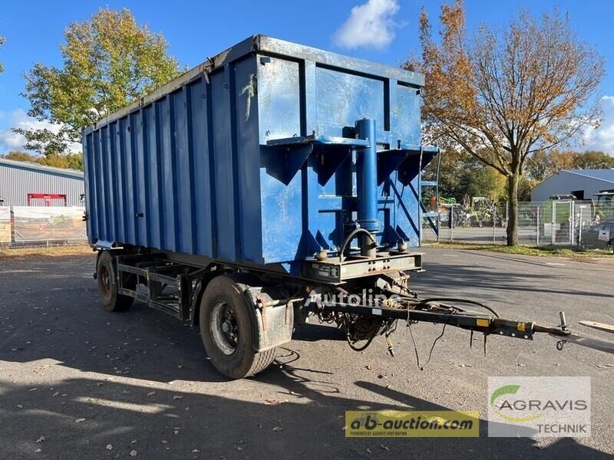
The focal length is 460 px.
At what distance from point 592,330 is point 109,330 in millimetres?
7298

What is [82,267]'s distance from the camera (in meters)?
15.8

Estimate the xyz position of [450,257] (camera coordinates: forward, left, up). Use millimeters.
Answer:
(17094, -5299, -1037)

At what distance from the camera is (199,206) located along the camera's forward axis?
5.43 m

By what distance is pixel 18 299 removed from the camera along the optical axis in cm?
1000

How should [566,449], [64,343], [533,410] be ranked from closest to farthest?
[566,449], [533,410], [64,343]

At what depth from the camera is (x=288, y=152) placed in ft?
14.6

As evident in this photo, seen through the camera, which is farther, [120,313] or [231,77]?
[120,313]

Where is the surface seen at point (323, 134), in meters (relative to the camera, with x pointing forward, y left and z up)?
(4.70, -0.17, 0.97)

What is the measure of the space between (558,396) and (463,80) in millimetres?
17087

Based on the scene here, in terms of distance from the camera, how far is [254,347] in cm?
464

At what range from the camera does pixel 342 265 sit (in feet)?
14.2

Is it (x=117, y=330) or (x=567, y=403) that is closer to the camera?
(x=567, y=403)

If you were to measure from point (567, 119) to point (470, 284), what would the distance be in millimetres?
12203

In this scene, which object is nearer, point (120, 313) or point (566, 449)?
point (566, 449)

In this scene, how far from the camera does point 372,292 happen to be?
5117 millimetres

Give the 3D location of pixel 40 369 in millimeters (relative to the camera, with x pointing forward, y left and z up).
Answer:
(5457, 3152, -1646)

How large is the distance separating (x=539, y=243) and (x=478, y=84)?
780 cm

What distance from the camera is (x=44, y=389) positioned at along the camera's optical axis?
15.8 feet

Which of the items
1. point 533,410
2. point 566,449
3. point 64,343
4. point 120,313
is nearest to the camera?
point 566,449

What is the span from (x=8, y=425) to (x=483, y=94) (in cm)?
1984

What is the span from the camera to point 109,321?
25.9 feet

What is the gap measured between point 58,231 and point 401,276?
22.3 metres
